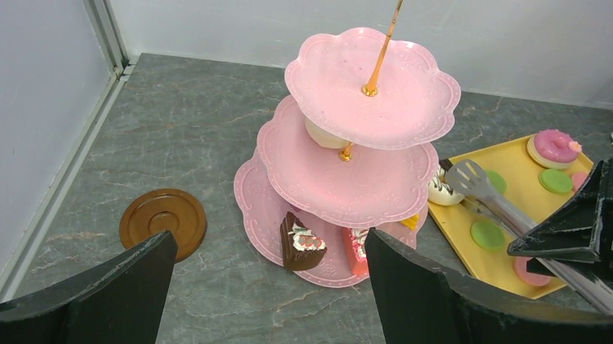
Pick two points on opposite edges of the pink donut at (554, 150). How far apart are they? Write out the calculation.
True size: about 6.2 cm
Opposite edges: (542, 165), (563, 133)
Apparent size = sqrt((563 - 542)^2 + (165 - 133)^2) = 38 px
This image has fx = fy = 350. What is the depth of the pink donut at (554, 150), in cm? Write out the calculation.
Depth = focal length * true size / apparent size = 350 * 6.2 / 38 = 57.1 cm
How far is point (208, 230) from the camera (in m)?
0.46
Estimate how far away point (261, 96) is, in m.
0.61
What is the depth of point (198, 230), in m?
0.45
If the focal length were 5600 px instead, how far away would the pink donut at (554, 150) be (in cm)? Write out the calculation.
Depth = focal length * true size / apparent size = 5600 * 6.2 / 38 = 913.7 cm
